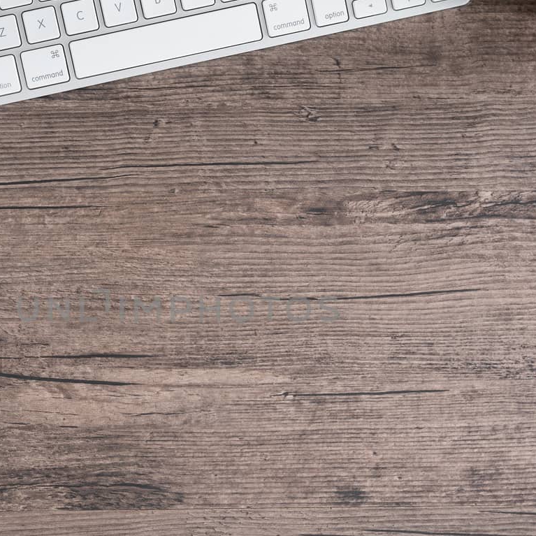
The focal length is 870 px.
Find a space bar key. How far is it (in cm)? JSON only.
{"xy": [164, 40], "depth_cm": 42.4}
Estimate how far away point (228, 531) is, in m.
0.445
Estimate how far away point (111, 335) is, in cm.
44.0
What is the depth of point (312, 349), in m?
0.445
